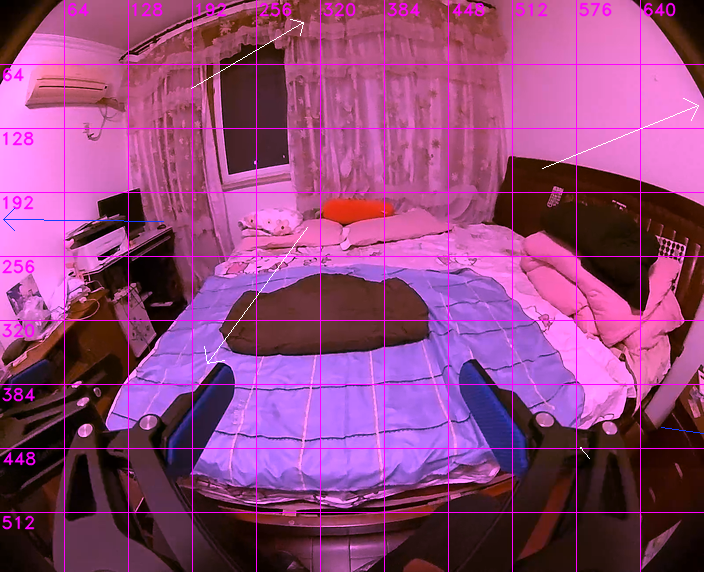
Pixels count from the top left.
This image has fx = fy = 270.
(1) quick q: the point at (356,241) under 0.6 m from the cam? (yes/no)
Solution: no
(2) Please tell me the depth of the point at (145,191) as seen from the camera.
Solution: 1.72 m
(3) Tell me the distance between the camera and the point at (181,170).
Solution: 1.60 m
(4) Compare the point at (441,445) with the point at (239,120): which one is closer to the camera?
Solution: the point at (441,445)
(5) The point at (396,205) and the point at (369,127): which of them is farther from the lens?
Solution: the point at (396,205)
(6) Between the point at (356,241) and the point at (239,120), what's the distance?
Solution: 1.35 m
